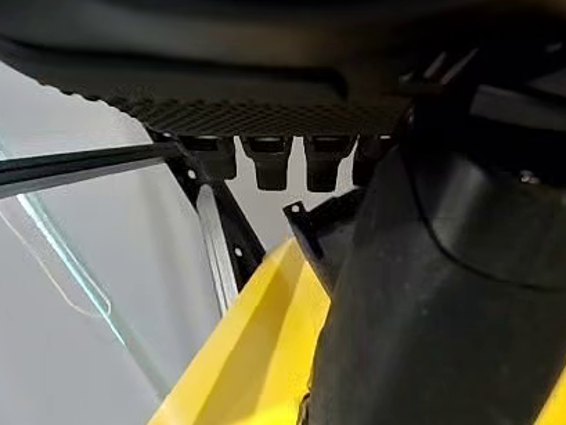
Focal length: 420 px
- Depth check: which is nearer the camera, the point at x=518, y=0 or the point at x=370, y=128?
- the point at x=518, y=0
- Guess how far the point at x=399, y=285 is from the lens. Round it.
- 6 cm
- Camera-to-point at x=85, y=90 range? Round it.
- 6 cm
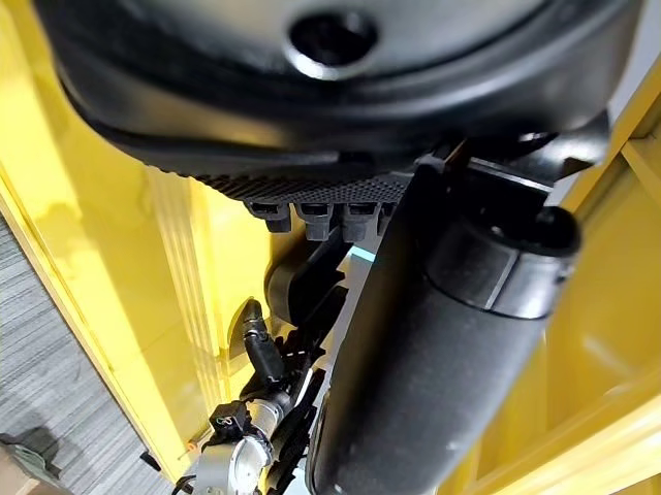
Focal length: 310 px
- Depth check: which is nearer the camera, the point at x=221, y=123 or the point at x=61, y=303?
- the point at x=221, y=123
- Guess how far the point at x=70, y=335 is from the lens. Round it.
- 83 cm
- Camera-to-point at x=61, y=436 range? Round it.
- 93 cm
